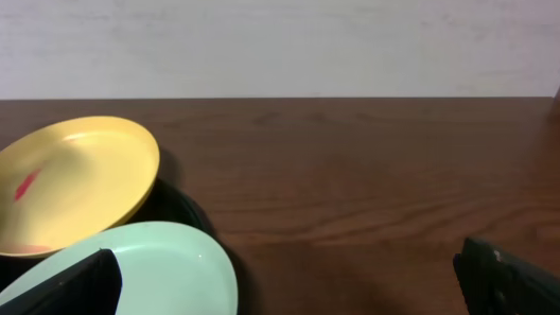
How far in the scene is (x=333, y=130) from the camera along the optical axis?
0.537 meters

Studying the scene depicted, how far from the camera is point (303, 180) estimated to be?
423mm

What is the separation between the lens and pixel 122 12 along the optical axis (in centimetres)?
52.4

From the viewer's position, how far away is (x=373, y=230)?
0.355m

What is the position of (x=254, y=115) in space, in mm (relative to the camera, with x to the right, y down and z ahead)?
(-44, -72, 579)

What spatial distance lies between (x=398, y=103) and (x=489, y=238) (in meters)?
0.337

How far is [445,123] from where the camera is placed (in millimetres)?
567

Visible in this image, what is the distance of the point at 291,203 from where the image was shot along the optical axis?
388mm

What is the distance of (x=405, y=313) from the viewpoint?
10.94 inches

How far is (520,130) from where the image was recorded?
1.803ft

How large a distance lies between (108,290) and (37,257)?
253 mm

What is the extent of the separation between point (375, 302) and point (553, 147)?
414mm

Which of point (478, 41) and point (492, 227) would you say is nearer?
point (492, 227)

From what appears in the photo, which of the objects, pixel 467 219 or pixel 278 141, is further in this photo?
pixel 278 141

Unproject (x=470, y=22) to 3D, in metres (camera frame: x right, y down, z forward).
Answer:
(0.321, -0.227, 0.568)

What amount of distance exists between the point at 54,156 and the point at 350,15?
1.524 ft

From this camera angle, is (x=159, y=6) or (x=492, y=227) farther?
(x=159, y=6)

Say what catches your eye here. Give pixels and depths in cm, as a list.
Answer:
- yellow plate [60,184]: 35.9 cm
